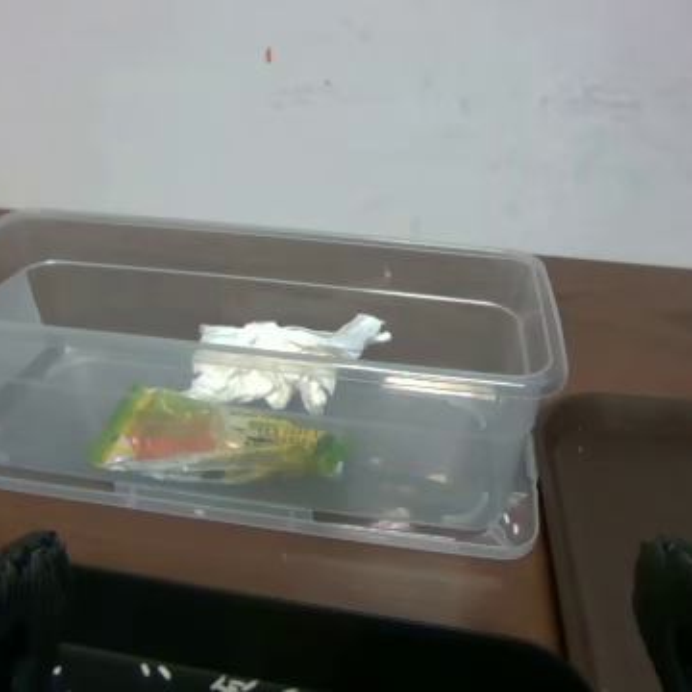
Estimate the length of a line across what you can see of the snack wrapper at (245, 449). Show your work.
Real size ≈ 11.5 cm
Edges: (107, 424), (340, 467)
Size in the image = √((340 − 107)² + (467 − 424)²) = 237 px
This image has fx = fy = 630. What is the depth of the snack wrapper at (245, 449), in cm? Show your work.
Distance from the camera = focal length × real size ÷ size in the image = 630 × 11.5 ÷ 237 = 30.6 cm
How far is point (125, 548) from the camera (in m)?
0.302
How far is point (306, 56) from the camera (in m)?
0.555
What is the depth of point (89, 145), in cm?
63.8
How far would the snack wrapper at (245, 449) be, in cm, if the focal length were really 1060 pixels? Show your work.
Distance from the camera = focal length × real size ÷ size in the image = 1060 × 11.5 ÷ 237 = 51.4 cm
